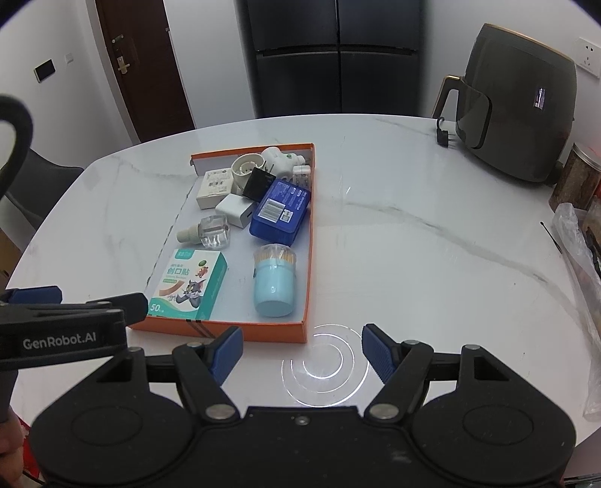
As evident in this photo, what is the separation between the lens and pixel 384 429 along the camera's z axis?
0.050 m

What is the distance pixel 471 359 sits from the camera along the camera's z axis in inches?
2.92

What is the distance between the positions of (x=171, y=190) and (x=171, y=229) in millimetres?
118

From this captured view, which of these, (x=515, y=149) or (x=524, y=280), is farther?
(x=515, y=149)

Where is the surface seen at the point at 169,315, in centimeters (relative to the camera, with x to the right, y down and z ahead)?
(-14.2, 5.5, 27.2)

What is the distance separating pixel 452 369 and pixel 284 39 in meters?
1.412

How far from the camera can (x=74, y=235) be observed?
43.3cm

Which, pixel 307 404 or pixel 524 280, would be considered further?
pixel 524 280

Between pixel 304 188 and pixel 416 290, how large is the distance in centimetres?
20.1

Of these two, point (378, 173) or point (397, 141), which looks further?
point (397, 141)

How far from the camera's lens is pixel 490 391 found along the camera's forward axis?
5.5 centimetres

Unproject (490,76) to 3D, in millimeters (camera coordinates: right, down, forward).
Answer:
(339, -342, 337)

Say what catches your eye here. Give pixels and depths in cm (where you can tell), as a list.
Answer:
- dark air fryer (522,109)
- jar (575,180)
- bandage box (218,285): 32.2 cm
- plastic bag (579,263)

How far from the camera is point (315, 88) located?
3.879ft

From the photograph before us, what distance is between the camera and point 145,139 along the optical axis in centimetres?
217.0

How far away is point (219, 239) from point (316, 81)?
3.870 feet

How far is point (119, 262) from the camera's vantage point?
371 mm

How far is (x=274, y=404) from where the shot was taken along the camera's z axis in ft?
0.792
